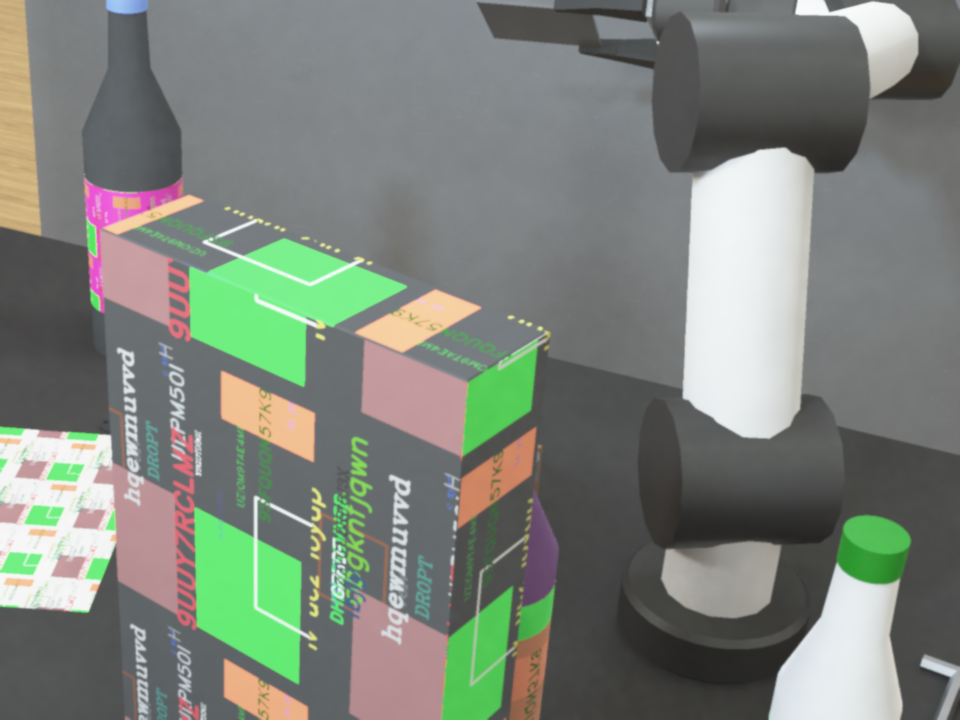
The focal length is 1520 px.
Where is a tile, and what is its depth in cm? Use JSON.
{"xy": [538, 23], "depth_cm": 135.2}
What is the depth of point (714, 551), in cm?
92.9
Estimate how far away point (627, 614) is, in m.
0.969
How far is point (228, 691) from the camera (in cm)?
76.5
